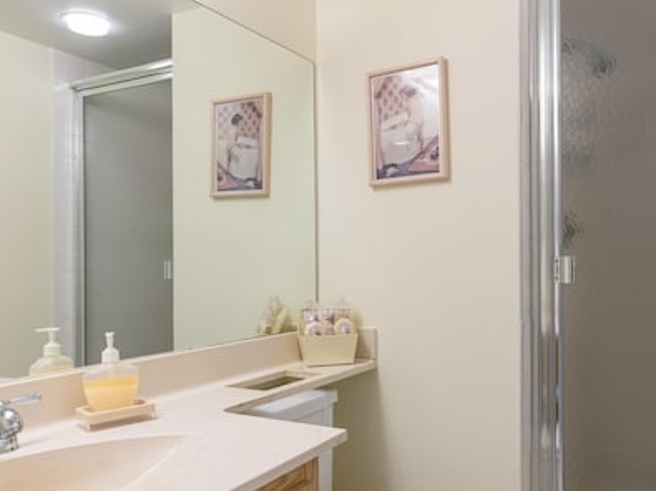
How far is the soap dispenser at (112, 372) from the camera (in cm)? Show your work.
Edge pixels: (109, 331), (109, 411)
Real size ≈ 17.1 cm
Size in pixels = 411 - 331 = 80 px
Focal length ≈ 550 px
Distance from the camera = focal length · real size / size in pixels = 550 · 17.1 / 80 = 117.6 cm
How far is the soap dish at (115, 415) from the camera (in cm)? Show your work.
Edge pixels: (77, 419), (155, 409)
Real size ≈ 16.6 cm
Size in pixels = √((155 - 77)² + (419 - 409)²) = 79 px
Distance from the camera = focal length · real size / size in pixels = 550 · 16.6 / 79 = 115.6 cm
